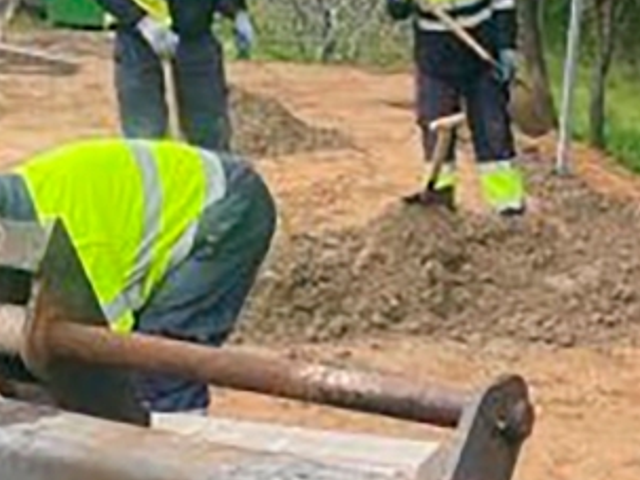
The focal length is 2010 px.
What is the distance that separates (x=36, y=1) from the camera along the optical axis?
2146 centimetres

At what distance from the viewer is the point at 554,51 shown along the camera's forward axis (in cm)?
2060

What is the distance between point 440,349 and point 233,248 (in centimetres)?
319

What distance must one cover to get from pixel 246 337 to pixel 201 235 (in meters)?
3.20

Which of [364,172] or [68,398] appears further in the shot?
[364,172]

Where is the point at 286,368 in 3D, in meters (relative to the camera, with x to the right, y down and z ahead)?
(-0.04, 0.17, 2.66)

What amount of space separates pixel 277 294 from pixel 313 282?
207 millimetres

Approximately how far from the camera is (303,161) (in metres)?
12.2

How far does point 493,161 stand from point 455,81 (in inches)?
19.2

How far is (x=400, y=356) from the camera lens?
25.2 feet

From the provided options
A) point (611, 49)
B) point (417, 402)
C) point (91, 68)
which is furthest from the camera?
point (91, 68)

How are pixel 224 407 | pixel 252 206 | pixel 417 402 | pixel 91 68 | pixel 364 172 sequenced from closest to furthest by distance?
pixel 417 402, pixel 252 206, pixel 224 407, pixel 364 172, pixel 91 68

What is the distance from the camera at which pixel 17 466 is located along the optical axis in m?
2.73

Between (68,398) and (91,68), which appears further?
(91,68)

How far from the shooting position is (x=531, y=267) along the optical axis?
8.92 m

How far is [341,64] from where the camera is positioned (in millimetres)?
18385

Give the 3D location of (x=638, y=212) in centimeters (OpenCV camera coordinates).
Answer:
(166, -15, 1065)

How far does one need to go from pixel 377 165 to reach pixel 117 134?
1.70 metres

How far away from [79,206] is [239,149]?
8.14 metres

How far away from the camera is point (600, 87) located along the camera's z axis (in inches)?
539

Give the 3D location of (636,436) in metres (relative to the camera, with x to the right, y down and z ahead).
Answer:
(1.05, 0.65, 6.84)

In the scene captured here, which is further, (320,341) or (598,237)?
(598,237)

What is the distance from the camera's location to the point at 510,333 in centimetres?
810
